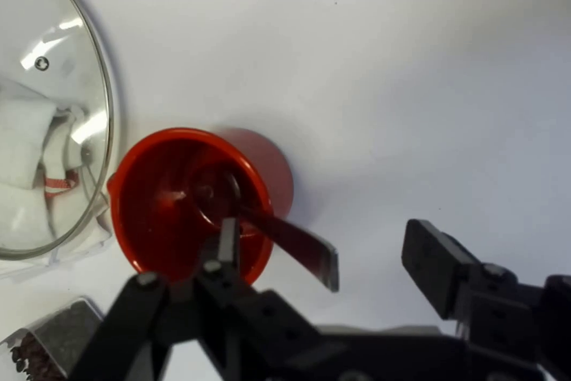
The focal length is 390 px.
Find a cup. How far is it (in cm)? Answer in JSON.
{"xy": [175, 164], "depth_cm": 23.7}
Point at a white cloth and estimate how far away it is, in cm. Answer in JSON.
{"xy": [5, 159], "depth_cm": 30.1}
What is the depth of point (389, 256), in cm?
24.9
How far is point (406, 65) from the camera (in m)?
0.221
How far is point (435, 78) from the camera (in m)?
0.218
